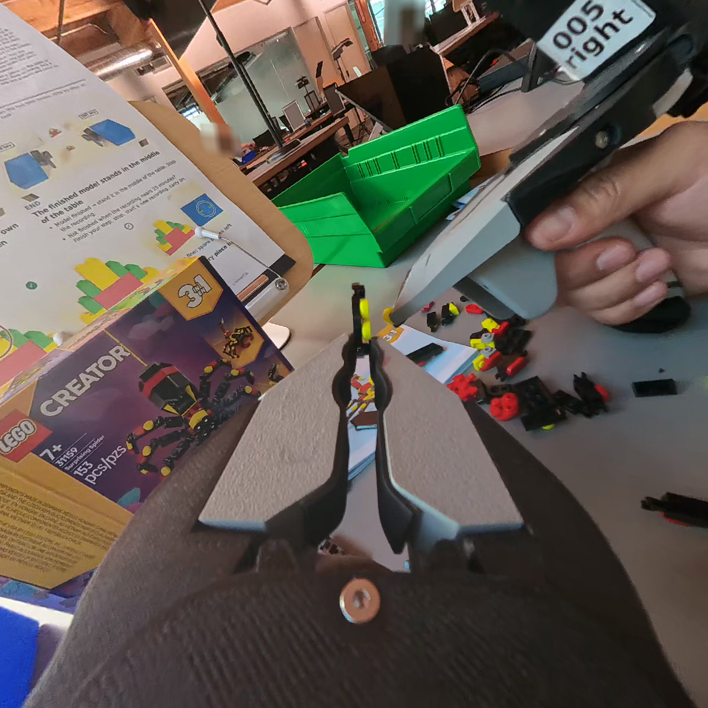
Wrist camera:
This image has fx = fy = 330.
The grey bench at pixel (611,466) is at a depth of 5.9 inches.
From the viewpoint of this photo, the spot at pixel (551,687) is 1.5 inches away.
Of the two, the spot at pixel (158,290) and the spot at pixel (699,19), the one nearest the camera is the spot at pixel (699,19).
